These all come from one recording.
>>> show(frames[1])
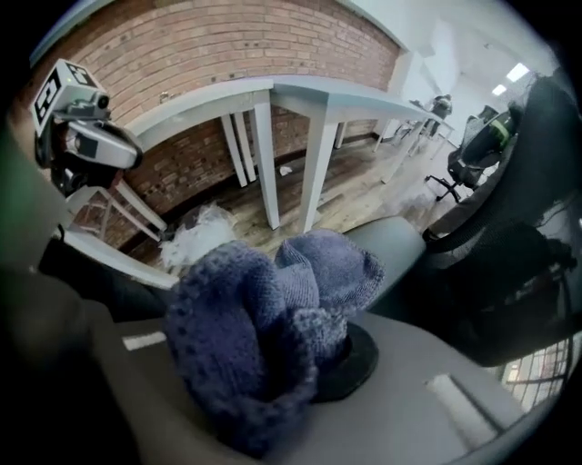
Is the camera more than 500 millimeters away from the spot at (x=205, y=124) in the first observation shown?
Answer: Yes.
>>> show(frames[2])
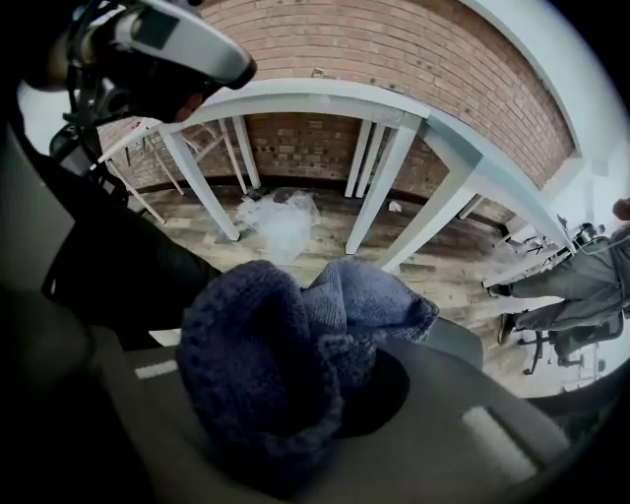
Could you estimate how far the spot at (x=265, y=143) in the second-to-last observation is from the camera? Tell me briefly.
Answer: 424 millimeters, roughly.
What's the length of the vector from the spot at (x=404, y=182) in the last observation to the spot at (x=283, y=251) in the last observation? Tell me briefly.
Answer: Somewhere around 1037 millimeters.
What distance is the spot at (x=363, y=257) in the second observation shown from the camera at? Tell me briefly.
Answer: Approximately 888 millimeters.
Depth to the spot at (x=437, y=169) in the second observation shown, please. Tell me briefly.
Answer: Looks like 852 millimeters.
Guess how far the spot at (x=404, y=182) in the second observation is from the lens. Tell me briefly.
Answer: Looks like 1012 millimeters.
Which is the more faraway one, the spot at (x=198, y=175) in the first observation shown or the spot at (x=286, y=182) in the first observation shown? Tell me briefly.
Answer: Probably the spot at (x=286, y=182) in the first observation shown.
